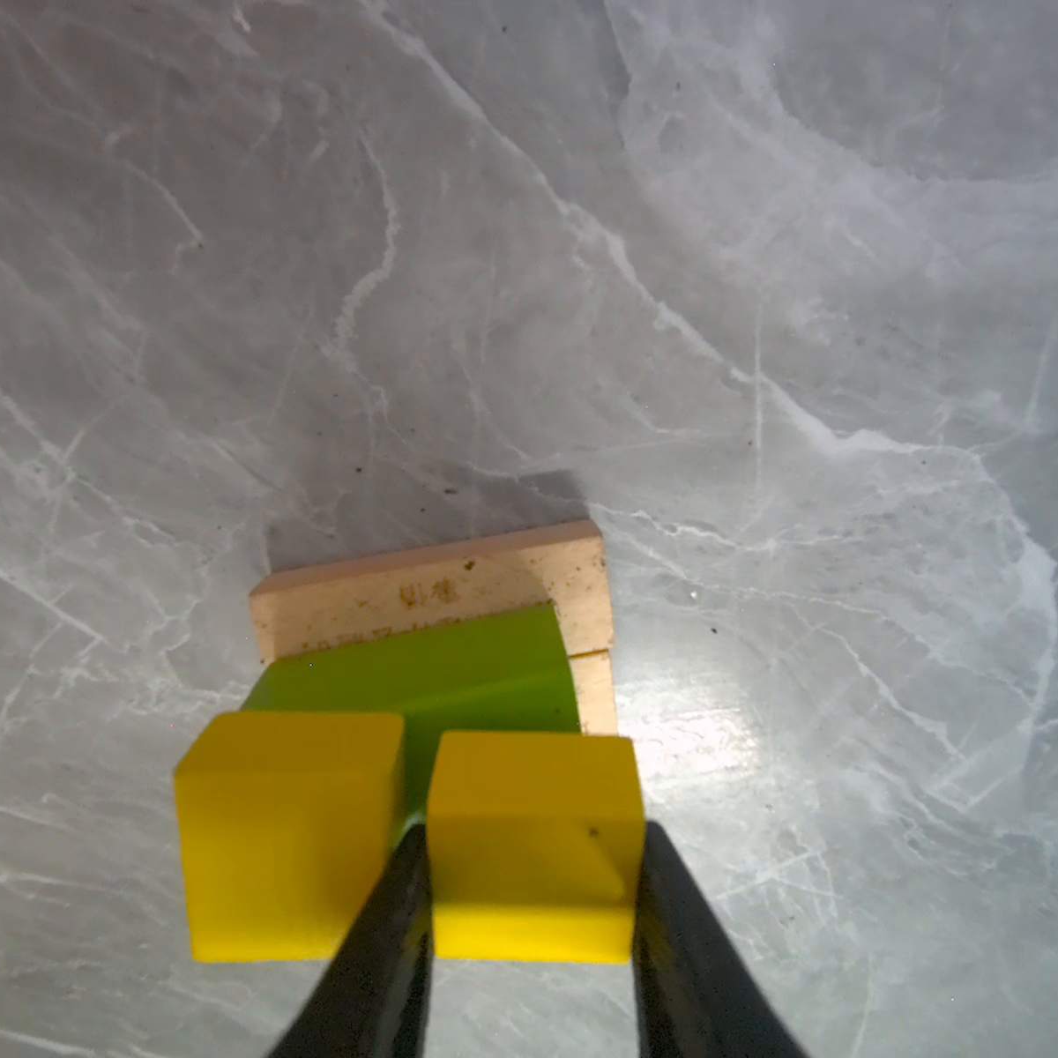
Q: Identify the one closer to the camera: the yellow cube or the green bar.
A: The yellow cube.
Q: Am I right that the yellow cube is wider than 0.02 m? (Y/N)
A: Y.
